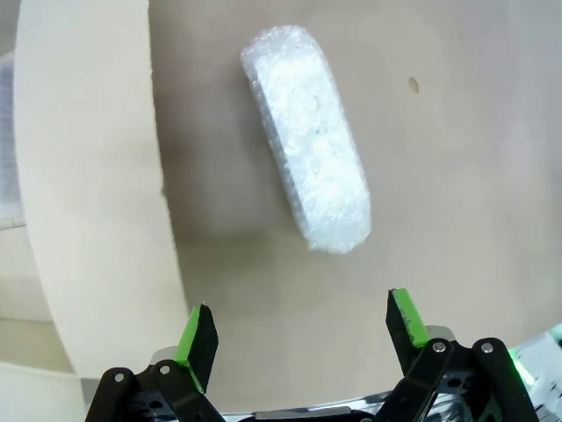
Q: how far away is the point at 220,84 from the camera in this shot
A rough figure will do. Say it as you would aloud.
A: twenty-eight centimetres
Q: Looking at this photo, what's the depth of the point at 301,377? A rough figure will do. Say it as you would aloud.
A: thirty-four centimetres
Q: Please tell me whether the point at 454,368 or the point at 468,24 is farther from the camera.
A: the point at 468,24
